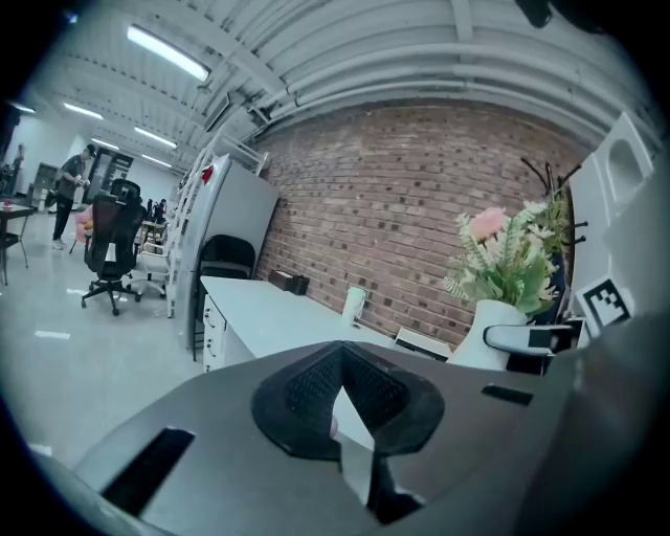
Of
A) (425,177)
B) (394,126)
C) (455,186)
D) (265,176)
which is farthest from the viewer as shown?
(265,176)

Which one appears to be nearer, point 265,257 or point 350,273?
point 350,273

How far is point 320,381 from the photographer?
0.264 feet

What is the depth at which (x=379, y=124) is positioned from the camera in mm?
962

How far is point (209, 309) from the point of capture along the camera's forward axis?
2.224 feet

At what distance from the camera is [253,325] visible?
53.0 centimetres

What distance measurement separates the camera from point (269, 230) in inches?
54.39

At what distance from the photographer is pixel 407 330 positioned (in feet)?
2.340

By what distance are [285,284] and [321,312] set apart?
12.87 inches

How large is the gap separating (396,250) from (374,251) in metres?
0.125

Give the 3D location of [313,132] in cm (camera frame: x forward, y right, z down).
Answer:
(131.1, -23.0, -136.2)

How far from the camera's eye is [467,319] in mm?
615

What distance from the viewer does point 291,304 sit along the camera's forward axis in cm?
85.4

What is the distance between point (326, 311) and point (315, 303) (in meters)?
0.120

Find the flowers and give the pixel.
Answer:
(508, 257)

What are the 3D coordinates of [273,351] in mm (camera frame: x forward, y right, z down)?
(426, -189, 257)

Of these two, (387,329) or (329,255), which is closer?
(387,329)

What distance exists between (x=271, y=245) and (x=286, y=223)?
0.239m
